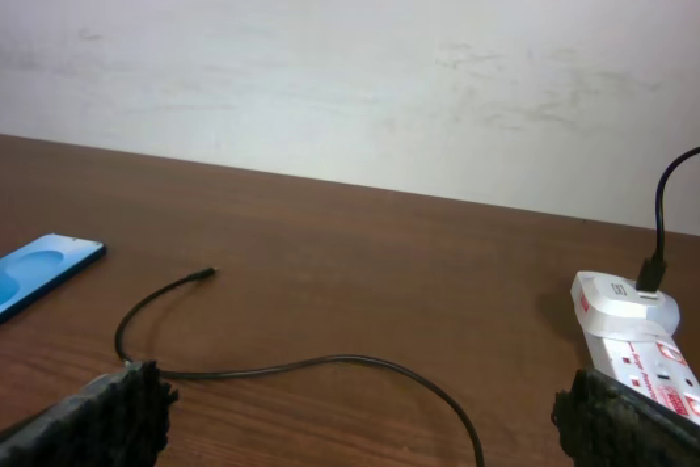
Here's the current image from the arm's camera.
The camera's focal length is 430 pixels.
Please estimate the fingertips' distance from the phone at (0, 289). Measure in cm. Digits only. -> 41.8
